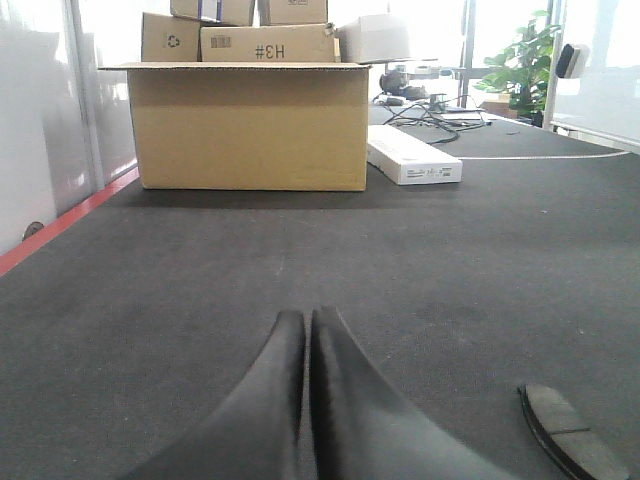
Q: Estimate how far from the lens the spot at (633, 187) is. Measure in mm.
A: 1020 mm from the camera.
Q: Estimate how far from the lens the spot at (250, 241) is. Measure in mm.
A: 728 mm from the camera.
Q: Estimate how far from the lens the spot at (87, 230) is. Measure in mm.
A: 777 mm from the camera.
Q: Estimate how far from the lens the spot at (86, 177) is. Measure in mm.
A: 1018 mm from the camera.
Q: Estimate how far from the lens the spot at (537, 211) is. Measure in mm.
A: 862 mm from the camera.
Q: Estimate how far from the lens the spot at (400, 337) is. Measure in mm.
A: 475 mm from the camera.
